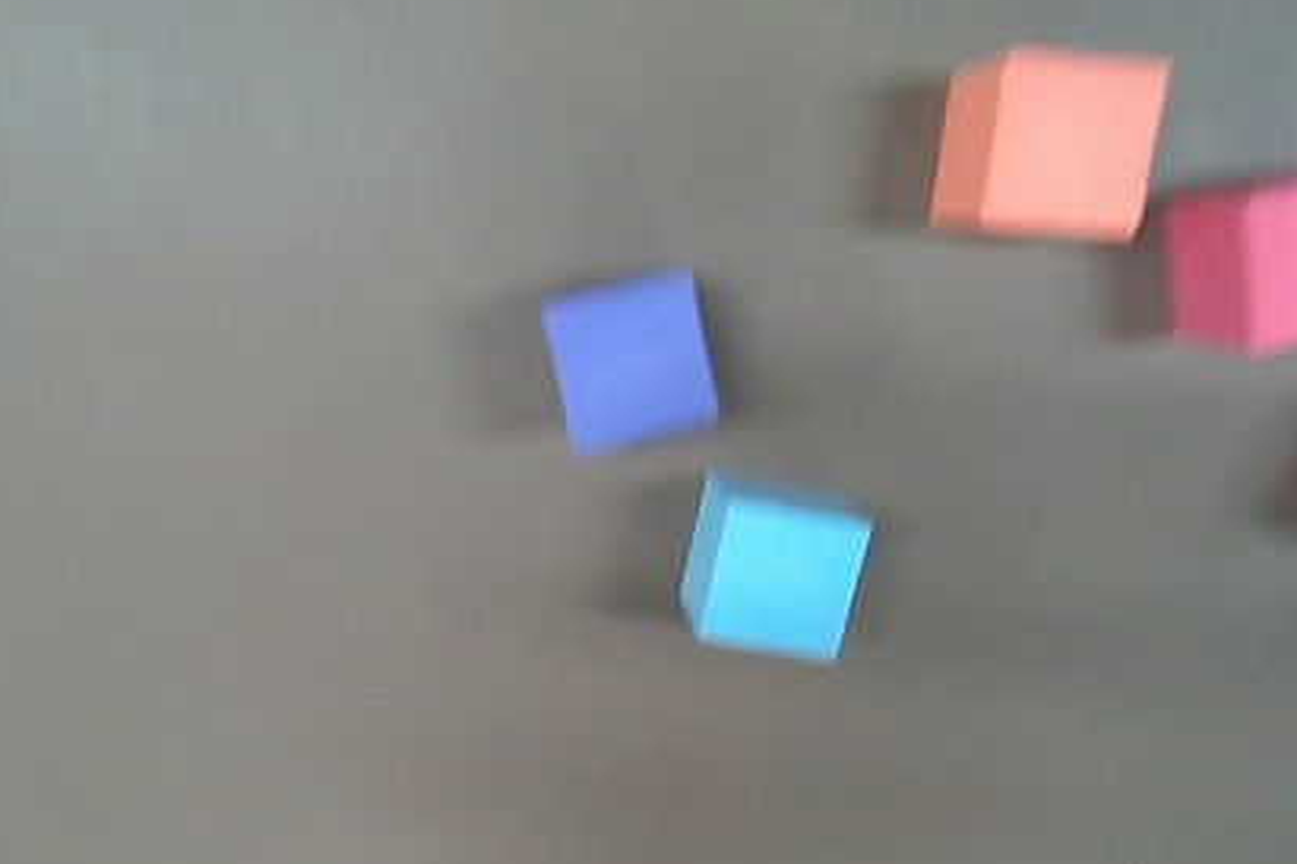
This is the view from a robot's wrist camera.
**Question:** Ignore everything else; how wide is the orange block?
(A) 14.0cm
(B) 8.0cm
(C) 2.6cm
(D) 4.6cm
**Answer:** (B) 8.0cm

